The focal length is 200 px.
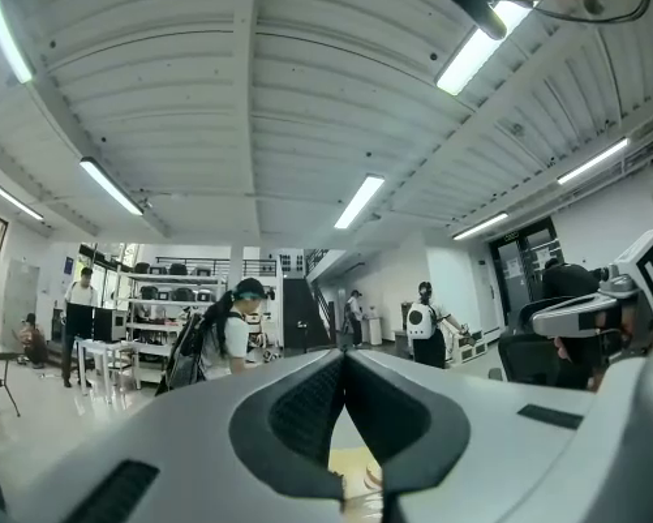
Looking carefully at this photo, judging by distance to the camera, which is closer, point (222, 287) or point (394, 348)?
point (222, 287)

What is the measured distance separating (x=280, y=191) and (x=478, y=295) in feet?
15.35

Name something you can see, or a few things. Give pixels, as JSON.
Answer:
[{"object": "tabletop", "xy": [357, 464]}]

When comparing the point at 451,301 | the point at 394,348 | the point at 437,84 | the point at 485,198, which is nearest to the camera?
the point at 437,84

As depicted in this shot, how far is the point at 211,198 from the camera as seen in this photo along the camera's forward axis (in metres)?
2.66

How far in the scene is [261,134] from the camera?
1687mm

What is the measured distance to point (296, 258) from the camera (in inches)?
274.17

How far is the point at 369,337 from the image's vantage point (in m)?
4.93

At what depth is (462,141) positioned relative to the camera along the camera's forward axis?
154.3 centimetres

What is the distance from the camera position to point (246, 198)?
2.36 metres

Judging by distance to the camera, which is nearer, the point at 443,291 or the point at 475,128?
the point at 475,128

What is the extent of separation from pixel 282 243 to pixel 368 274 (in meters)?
2.69

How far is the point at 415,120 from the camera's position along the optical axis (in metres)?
1.51

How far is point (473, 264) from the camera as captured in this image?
401.2 centimetres

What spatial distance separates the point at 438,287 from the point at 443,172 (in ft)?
7.41

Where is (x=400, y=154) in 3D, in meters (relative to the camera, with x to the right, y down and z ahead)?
(0.840, -1.225, 1.975)

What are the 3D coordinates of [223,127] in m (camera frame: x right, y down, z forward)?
(-0.997, -1.256, 1.535)

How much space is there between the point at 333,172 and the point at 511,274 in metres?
4.95
